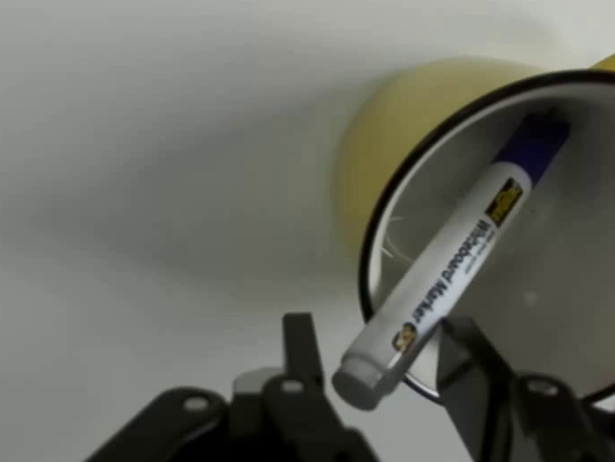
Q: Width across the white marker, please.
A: 14 mm
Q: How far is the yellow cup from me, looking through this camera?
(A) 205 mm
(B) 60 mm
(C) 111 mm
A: A
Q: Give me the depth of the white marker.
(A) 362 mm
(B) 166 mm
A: B
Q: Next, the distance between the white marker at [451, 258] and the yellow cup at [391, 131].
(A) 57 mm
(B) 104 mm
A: A
